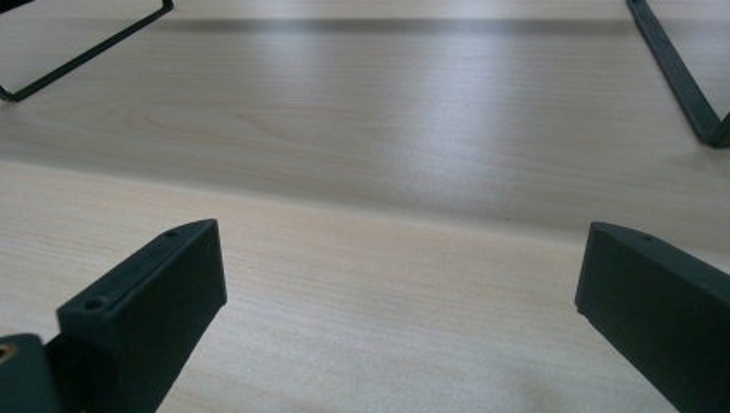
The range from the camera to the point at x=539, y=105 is 28.2 cm.
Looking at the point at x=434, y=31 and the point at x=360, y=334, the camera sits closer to the point at x=360, y=334.
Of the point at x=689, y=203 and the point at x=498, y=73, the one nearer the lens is the point at x=689, y=203.
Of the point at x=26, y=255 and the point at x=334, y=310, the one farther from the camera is the point at x=26, y=255.
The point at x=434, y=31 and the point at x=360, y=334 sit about 33.6 cm from each other.
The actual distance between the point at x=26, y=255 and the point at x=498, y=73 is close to 36.8 cm.
